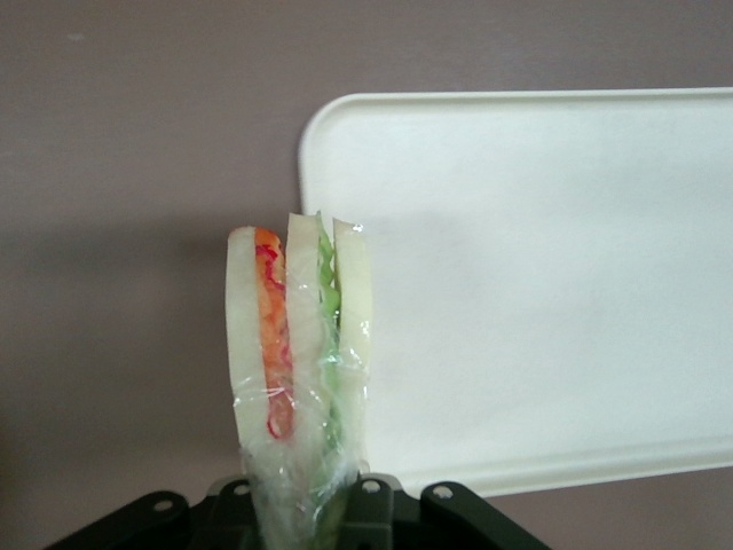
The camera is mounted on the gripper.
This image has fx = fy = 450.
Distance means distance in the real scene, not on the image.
line length point [551, 42] to point [699, 518] = 37.4 cm.
less depth (point [551, 42] vs point [322, 386]) = Point [322, 386].
point [397, 432]/point [466, 505] closer to camera = Point [466, 505].
